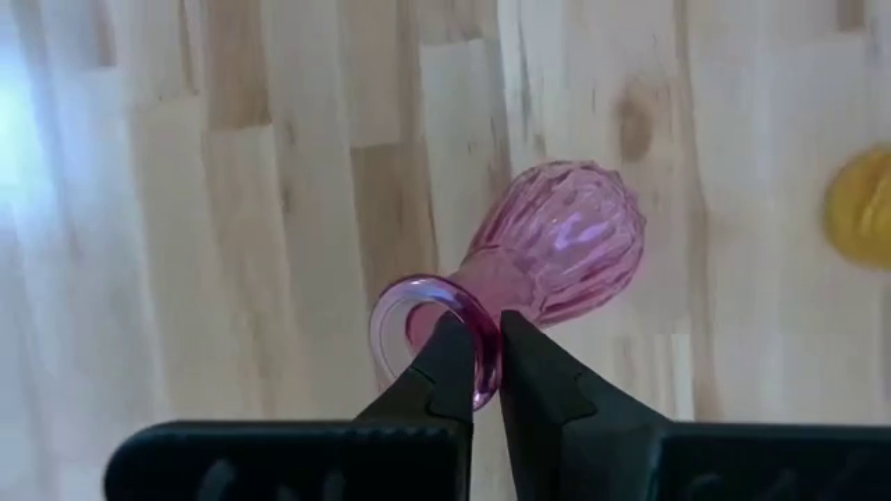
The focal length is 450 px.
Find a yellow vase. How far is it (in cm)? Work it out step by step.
Position in the image: (858, 195)
Endpoints: (857, 157), (857, 262)
Size in pixels = 262 - 157 = 105 px
Actual size ≈ 5.2 cm
Distance from the camera = focal length × actual size / size in pixels = 450 × 5.2 / 105 = 22.3 cm
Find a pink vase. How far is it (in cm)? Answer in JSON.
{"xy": [554, 251], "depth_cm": 13.9}
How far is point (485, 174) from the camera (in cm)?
24.6
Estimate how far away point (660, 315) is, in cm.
24.3
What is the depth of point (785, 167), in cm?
22.9
